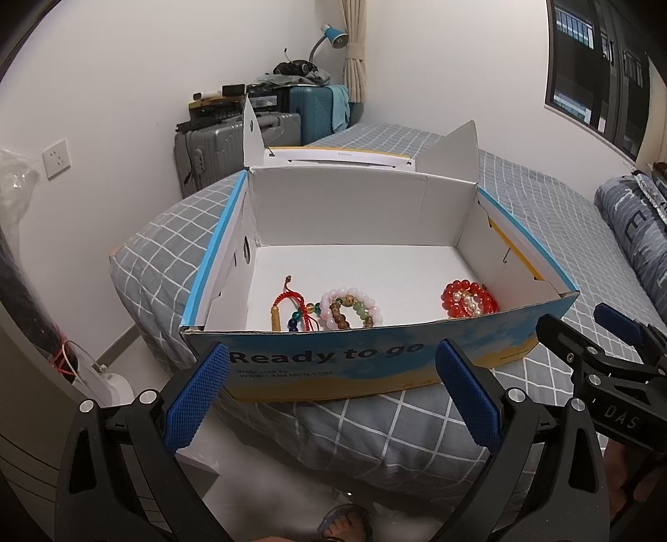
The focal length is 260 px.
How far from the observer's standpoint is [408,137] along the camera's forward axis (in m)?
1.049

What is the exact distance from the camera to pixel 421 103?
3.464 feet

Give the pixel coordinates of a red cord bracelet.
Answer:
(290, 302)

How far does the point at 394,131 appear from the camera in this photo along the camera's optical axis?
1.103m

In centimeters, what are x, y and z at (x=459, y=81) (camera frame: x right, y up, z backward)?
(63.4, 95.6, -88.6)

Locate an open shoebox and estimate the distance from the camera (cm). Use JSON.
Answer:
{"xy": [334, 363], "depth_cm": 15.8}

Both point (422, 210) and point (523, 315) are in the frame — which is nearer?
point (523, 315)

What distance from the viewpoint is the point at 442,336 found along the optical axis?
0.151 metres

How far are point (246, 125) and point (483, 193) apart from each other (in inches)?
13.74

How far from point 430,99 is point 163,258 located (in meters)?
1.344

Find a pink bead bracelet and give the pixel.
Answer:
[352, 292]

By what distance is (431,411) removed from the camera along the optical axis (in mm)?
207

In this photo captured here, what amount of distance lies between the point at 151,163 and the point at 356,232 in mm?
785

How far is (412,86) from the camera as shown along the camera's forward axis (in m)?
1.016

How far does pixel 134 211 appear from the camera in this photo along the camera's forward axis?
0.670 meters

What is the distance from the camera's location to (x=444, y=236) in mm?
387

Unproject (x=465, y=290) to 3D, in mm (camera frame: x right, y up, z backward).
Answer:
(181, -22, -315)

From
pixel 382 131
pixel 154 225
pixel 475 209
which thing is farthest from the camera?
pixel 382 131

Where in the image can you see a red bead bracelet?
[469, 298]

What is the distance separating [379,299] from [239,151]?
2.171ft
